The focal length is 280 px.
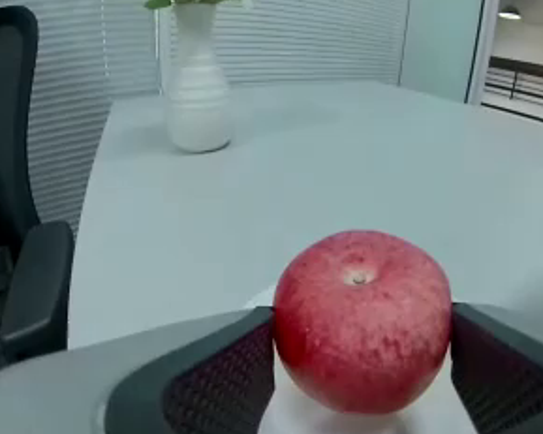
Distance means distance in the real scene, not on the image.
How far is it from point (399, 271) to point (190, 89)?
36.4cm

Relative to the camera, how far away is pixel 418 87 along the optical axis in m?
1.317

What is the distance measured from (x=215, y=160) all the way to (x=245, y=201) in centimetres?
12.2

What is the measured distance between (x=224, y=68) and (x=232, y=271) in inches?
33.83

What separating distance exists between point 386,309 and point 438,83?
1831 millimetres

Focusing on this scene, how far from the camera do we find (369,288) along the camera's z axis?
3.49 inches

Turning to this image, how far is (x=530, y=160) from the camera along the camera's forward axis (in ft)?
1.098

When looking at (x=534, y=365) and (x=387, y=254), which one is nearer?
(x=534, y=365)

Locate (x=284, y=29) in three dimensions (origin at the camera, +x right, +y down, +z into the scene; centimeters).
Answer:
(0.9, -66.0, 89.3)

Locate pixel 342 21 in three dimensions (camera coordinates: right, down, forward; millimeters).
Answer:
(242, -786, 955)

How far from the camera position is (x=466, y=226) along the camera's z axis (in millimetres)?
226

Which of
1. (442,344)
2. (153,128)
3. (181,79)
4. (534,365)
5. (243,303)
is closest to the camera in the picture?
(534,365)

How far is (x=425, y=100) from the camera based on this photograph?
75.1 cm

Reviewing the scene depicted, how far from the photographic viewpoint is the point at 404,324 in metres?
0.078

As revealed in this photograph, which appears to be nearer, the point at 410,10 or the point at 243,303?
the point at 243,303

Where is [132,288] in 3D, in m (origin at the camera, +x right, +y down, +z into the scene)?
(-0.100, 0.051, 0.210)

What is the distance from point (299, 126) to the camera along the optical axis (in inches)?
19.99

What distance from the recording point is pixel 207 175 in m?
0.358

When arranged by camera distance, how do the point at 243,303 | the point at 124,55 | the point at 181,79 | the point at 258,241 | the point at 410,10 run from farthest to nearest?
the point at 410,10 → the point at 124,55 → the point at 181,79 → the point at 258,241 → the point at 243,303

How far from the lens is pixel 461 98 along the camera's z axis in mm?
1581

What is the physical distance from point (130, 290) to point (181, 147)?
255mm

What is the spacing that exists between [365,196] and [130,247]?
22.7cm

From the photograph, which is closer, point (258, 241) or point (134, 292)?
point (134, 292)
